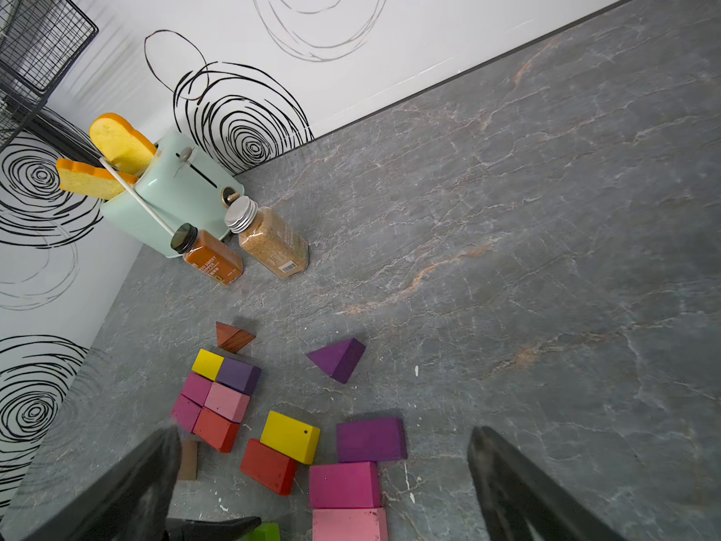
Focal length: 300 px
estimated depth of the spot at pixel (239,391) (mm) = 354
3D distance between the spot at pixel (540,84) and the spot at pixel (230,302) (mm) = 485
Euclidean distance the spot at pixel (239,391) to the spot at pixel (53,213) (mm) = 711
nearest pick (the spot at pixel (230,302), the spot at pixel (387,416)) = spot at pixel (387,416)
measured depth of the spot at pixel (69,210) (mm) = 670
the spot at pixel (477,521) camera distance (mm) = 218
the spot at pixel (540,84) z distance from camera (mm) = 370
